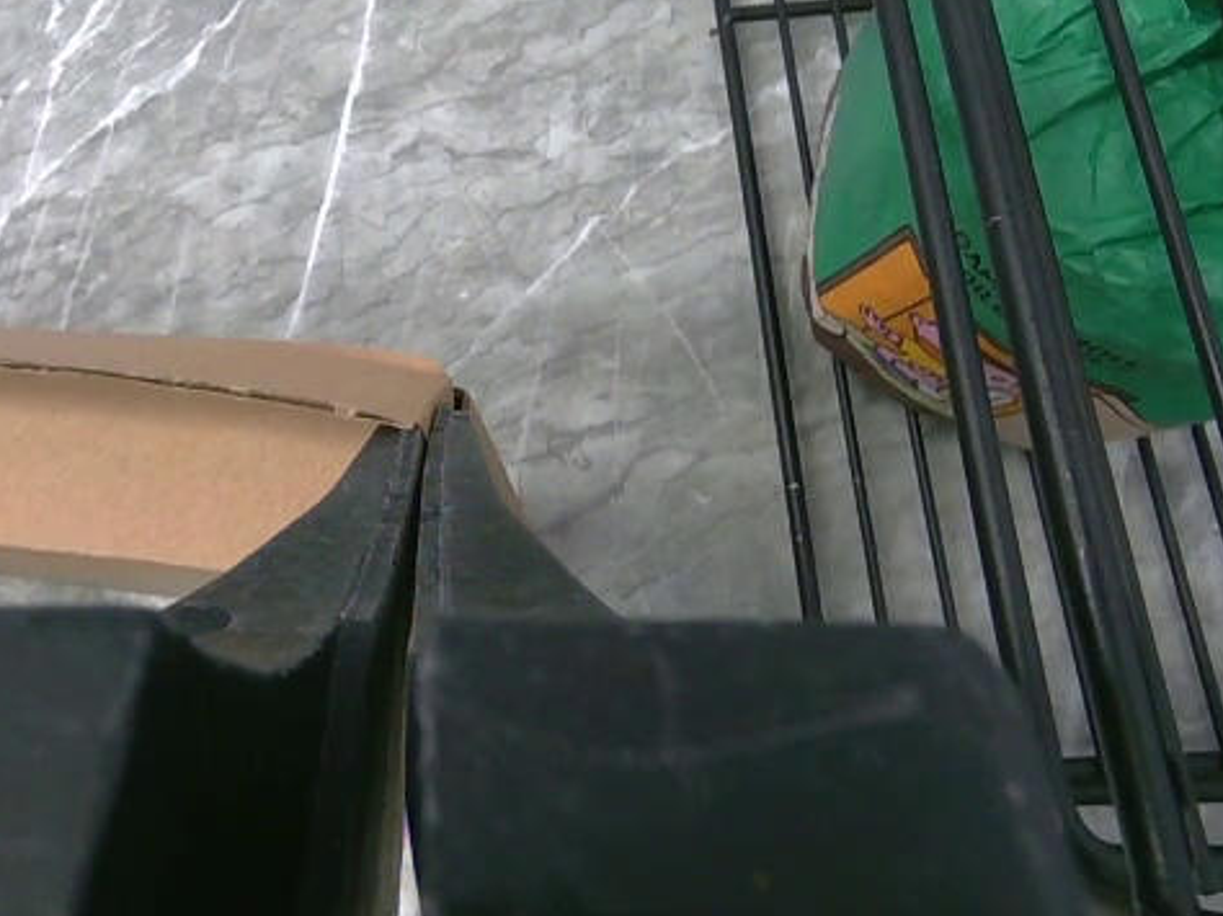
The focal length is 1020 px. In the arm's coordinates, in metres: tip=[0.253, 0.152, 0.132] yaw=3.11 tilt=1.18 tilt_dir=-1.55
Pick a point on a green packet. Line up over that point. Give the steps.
Green packet: at (865, 267)
Spot straight below the gripper: (515, 526)
Error right in the picture ≈ 0.082 m
Error up in the picture ≈ 0.048 m
Picture right, in the arm's axes = (cos(yaw), sin(yaw)) = (cos(3.11), sin(3.11)) = (-1.000, 0.032)
Picture up, in the arm's axes = (-sin(yaw), cos(yaw)) = (-0.032, -1.000)
Move = error right · picture right + error up · picture up = 0.082 · (-1.000, 0.032) + 0.048 · (-0.032, -1.000) = (-0.084, -0.045) m
Goal = tip + move = (0.253, 0.152) + (-0.084, -0.045) = (0.169, 0.107) m
Distance to move = √((-0.084)² + (-0.045)²) = 0.095 m
Lined up before moving (within 0.02 m)? 0.095 ≥ 0.02, so no
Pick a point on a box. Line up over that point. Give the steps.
Box: at (119, 460)
Spot straight below the gripper: (515, 526)
Error right in the picture ≈ -0.049 m
Error up in the picture ≈ -0.002 m
Picture right, in the arm's axes = (cos(yaw), sin(yaw)) = (cos(3.11), sin(3.11)) = (-1.000, 0.032)
Picture up, in the arm's axes = (-sin(yaw), cos(yaw)) = (-0.032, -1.000)
Move = error right · picture right + error up · picture up = -0.049 · (-1.000, 0.032) + (-0.002) · (-0.032, -1.000) = (0.049, 0.000) m
Goal = tip + move = (0.253, 0.152) + (0.049, 0.000) = (0.302, 0.152) m
Distance to move = √(0.049² + 0.000²) = 0.049 m
Lined up before moving (within 0.02 m)? 0.049 ≥ 0.02, so no
